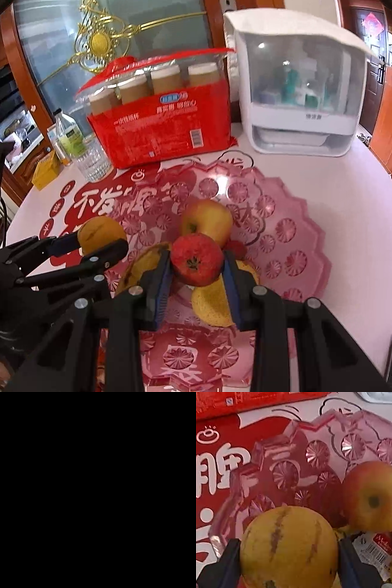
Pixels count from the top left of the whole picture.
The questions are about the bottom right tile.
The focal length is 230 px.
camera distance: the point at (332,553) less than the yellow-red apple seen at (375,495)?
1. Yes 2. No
1
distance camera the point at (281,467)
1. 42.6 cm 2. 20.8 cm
2
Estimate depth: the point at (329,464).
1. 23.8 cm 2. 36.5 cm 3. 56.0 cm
1
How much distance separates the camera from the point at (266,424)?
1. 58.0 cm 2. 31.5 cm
2
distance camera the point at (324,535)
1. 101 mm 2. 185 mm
1
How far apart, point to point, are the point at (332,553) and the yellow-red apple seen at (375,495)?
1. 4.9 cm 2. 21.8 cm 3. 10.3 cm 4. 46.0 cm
3
